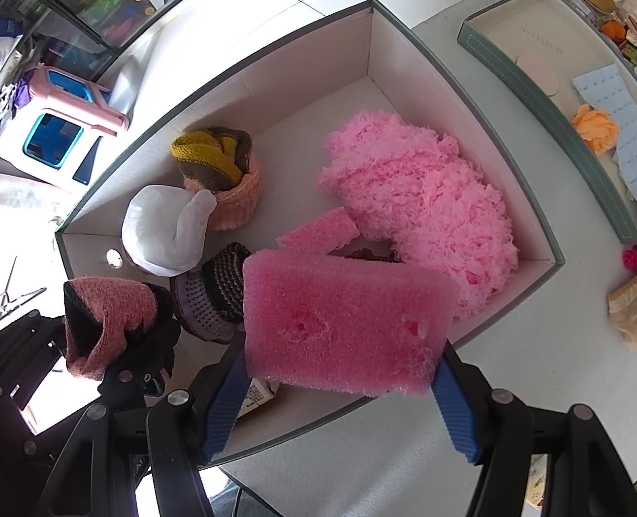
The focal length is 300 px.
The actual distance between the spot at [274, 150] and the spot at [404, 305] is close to 187 mm.
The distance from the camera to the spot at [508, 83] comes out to 219 mm.
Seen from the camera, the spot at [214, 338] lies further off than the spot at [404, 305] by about 123 mm.
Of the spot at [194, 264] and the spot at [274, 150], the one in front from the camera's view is the spot at [194, 264].
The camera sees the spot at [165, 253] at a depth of 165 mm.
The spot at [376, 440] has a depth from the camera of 239 mm.
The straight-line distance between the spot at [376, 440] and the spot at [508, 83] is 367 mm.
